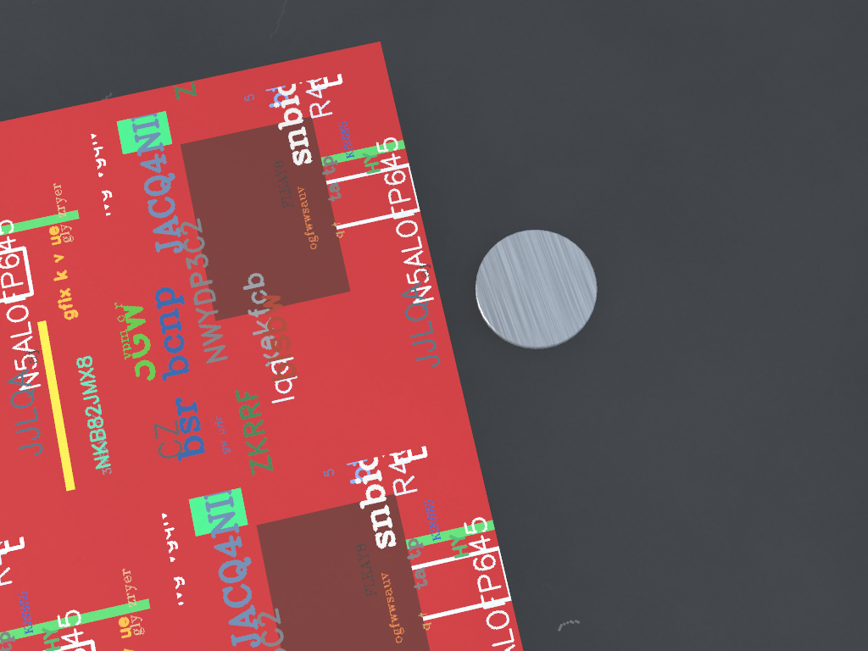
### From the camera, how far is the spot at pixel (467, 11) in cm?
33.3

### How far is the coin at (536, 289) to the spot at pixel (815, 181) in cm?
6.6

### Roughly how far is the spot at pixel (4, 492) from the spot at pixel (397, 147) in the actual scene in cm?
10.4

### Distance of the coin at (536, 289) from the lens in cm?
31.6

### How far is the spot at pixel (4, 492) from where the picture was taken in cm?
29.1

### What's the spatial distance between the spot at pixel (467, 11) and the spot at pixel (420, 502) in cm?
11.3

